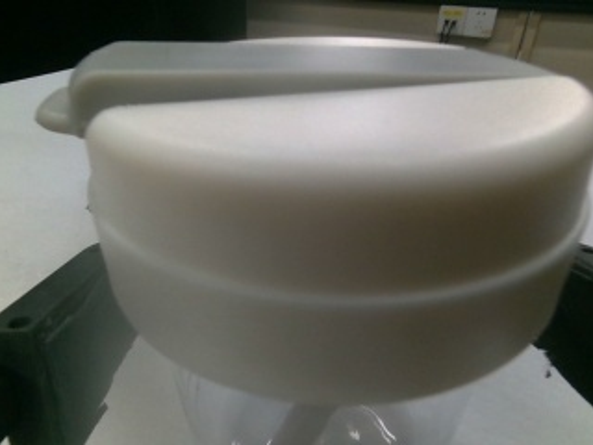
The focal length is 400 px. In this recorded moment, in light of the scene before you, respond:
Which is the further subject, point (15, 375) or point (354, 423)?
point (354, 423)

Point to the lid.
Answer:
[340,195]

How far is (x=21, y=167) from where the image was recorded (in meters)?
0.300

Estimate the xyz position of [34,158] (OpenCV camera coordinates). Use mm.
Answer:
(-207, -51, 315)

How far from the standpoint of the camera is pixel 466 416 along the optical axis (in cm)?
14.2

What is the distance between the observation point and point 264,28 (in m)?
1.585

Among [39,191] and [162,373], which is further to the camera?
[39,191]

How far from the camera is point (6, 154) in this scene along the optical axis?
0.320m

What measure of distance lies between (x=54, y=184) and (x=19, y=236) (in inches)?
2.52

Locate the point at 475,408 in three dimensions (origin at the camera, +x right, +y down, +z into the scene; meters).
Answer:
(0.064, 0.067, 0.144)

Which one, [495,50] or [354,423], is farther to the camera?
[495,50]

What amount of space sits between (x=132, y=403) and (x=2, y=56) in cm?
104.0

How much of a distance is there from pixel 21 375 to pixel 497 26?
5.037 feet

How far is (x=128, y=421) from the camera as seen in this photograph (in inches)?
5.46

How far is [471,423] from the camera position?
13.9 cm

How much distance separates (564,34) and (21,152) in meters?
1.455

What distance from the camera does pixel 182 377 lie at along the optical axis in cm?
15.5

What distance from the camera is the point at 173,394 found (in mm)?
147
